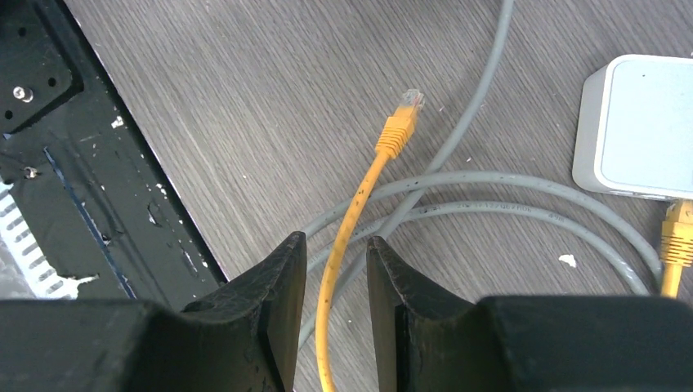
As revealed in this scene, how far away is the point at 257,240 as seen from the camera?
23.1 cm

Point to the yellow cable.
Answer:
(360,192)

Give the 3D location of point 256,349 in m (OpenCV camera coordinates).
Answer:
(-0.015, 0.026, 0.060)

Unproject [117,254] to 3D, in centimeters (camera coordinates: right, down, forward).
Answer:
(-15.5, 3.7, 24.2)

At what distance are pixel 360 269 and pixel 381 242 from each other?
0.093m

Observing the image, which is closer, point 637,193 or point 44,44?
point 637,193

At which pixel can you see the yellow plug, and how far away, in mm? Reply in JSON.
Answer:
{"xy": [402, 122], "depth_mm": 179}

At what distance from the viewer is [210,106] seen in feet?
0.757

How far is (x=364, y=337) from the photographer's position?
0.737 ft

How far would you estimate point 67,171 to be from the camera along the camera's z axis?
9.61 inches

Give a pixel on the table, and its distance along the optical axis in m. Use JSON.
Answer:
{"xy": [246, 107], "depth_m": 0.228}

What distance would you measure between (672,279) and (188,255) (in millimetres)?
281

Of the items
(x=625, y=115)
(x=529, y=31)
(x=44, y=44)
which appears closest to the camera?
(x=625, y=115)

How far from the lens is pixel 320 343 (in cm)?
17.3

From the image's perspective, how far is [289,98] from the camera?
0.734ft

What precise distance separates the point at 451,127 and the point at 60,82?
0.258 meters

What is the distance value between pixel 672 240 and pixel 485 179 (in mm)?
98

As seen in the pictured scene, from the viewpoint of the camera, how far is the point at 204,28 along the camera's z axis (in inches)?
9.01

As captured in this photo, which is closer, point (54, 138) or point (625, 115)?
point (625, 115)

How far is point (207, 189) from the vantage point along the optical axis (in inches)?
9.20
